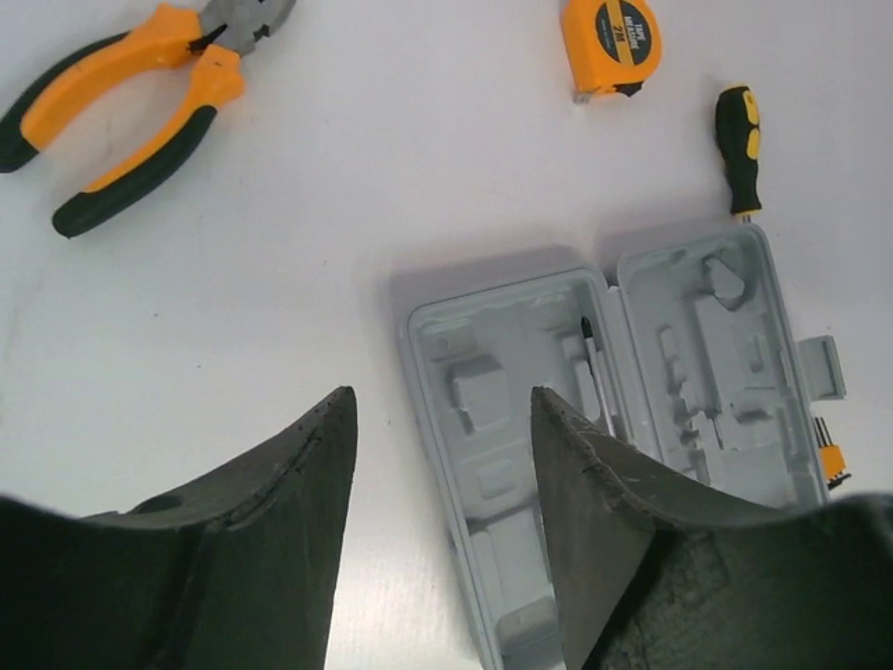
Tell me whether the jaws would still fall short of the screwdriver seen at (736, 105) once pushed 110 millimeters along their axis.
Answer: Yes
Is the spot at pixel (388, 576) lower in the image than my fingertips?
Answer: Yes
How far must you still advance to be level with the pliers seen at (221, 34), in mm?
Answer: 179 millimeters
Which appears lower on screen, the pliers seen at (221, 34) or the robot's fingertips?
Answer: The robot's fingertips
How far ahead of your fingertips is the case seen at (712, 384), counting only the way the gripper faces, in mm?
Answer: 105 millimeters
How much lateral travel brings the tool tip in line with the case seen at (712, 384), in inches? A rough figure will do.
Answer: 6 inches right
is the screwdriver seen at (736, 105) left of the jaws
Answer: No
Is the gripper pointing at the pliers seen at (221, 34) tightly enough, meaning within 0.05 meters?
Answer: No
